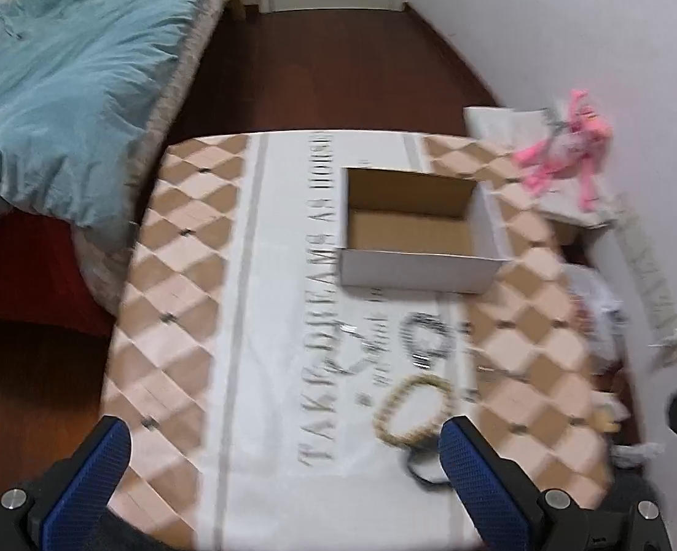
From the camera, how far is the spot at pixel x=297, y=182?
A) 4.6 in
B) 9.5 in
C) 19.8 in
D) 2.2 in
Answer: C
From the camera, how far is the spot at pixel x=255, y=472?
A) 7.0 in
B) 12.1 in
C) 20.9 in
Answer: B
From the camera, how far is the spot at pixel x=236, y=285?
A) 16.3 in
B) 8.0 in
Answer: A
From the camera, how far is the spot at pixel x=474, y=273?
A) 51.9 in
B) 28.1 in
C) 15.2 in
Answer: C
